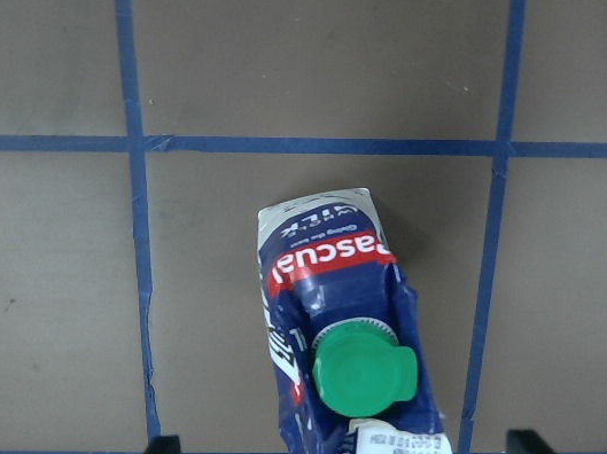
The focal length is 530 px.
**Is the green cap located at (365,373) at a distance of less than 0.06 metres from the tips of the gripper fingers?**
Yes

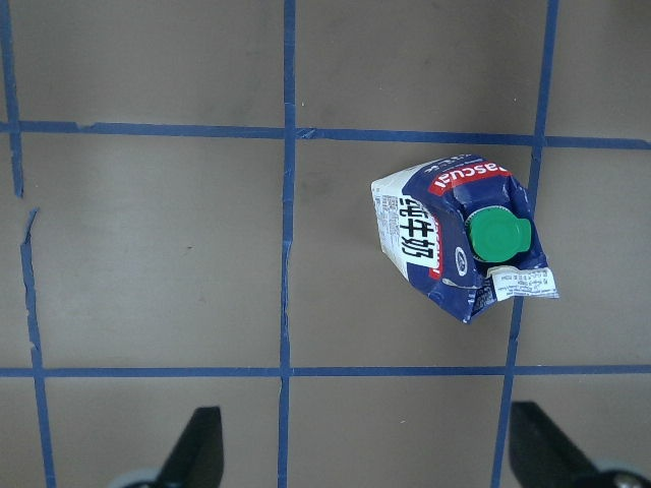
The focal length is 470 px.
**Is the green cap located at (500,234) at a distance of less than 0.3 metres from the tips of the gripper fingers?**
Yes

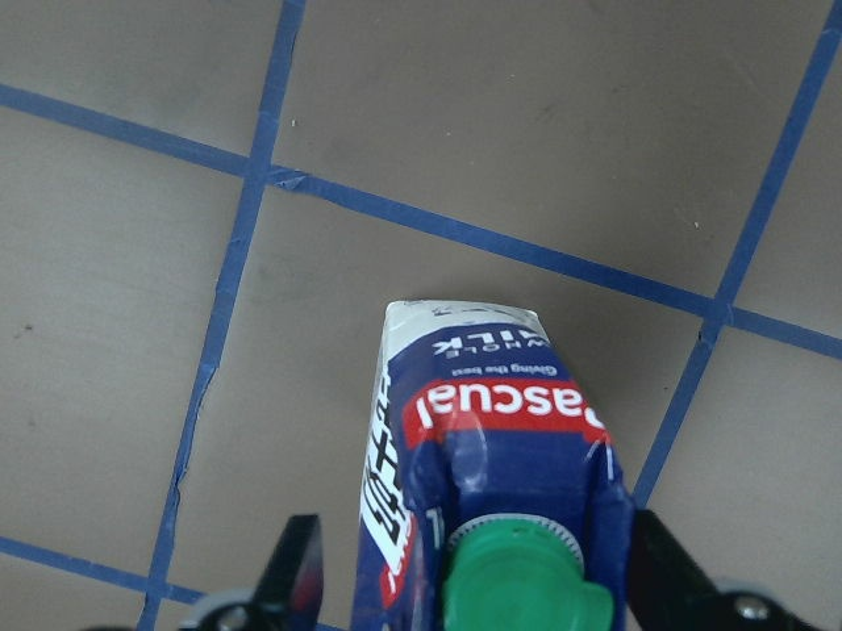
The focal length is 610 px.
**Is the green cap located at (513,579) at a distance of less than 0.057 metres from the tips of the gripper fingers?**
Yes

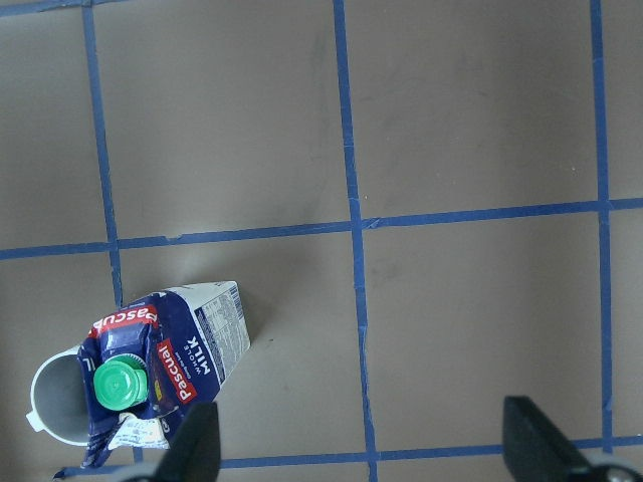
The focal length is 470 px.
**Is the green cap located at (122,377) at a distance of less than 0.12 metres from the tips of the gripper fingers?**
No

